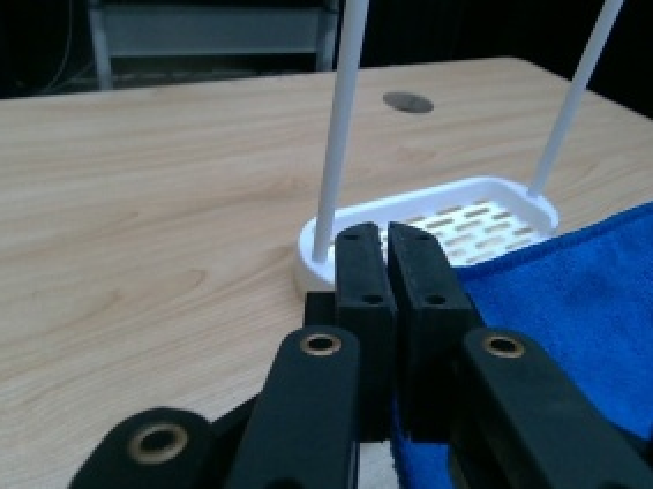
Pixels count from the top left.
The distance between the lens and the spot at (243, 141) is 377mm.
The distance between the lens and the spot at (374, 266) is 89mm.
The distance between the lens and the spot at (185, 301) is 246mm.
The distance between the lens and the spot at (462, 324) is 76mm.
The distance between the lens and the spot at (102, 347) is 219mm.
